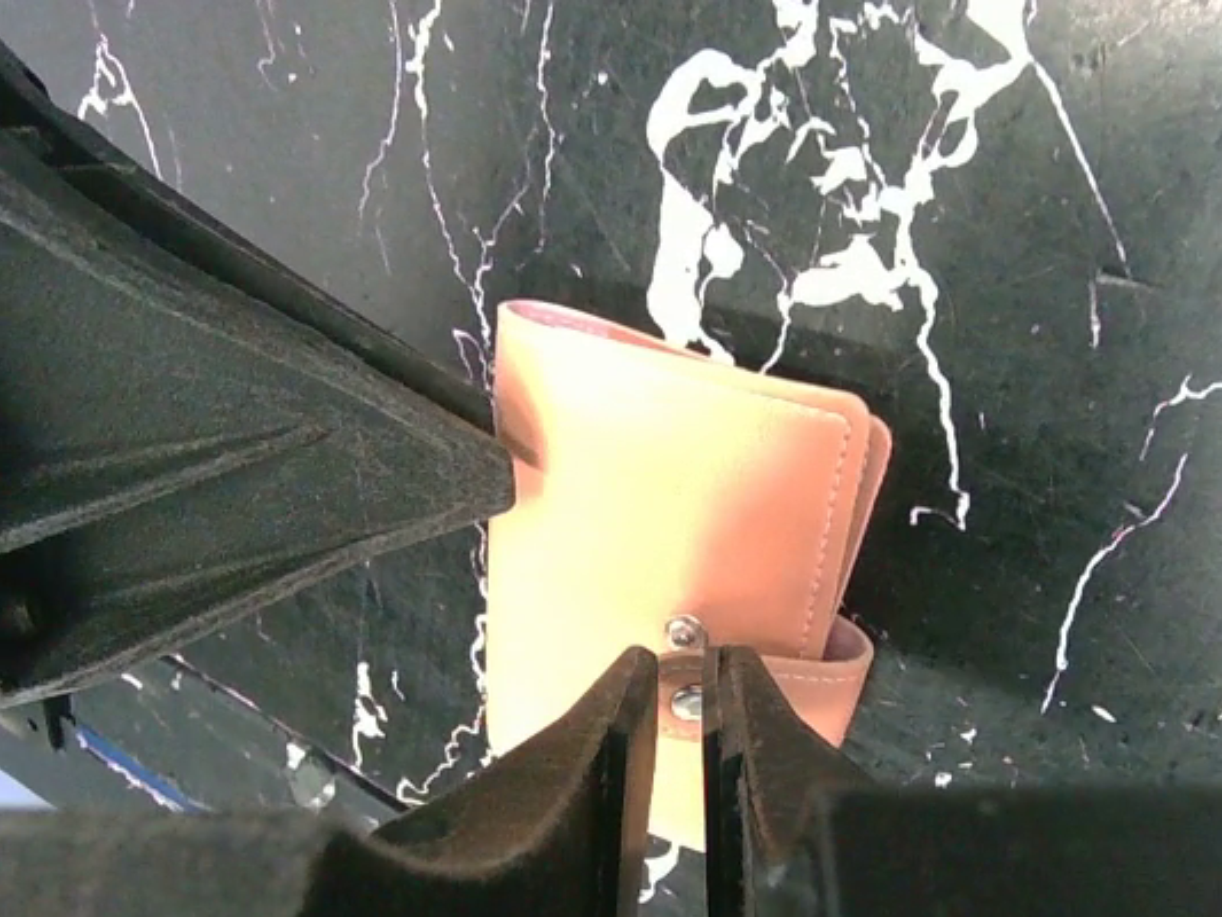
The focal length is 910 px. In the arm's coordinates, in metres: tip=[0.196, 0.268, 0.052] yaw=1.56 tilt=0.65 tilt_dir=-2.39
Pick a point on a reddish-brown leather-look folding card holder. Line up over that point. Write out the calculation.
Reddish-brown leather-look folding card holder: at (698, 491)
Spot straight below the gripper: (726, 615)
Error right in the picture ≈ -0.005 m
Error up in the picture ≈ 0.023 m
Picture right, in the arm's axes = (cos(yaw), sin(yaw)) = (cos(1.56), sin(1.56)) = (0.011, 1.000)
Picture up, in the arm's axes = (-sin(yaw), cos(yaw)) = (-1.000, 0.011)
Move = error right × picture right + error up × picture up = -0.005 × (0.011, 1.000) + 0.023 × (-1.000, 0.011) = (-0.023, -0.005) m
Target = tip + move = (0.196, 0.268) + (-0.023, -0.005) = (0.173, 0.263) m
Length of the move = √((-0.023)² + (-0.005)²) = 0.024 m
Lined up before the move (within 0.02 m)? 0.024 ≥ 0.02, so no
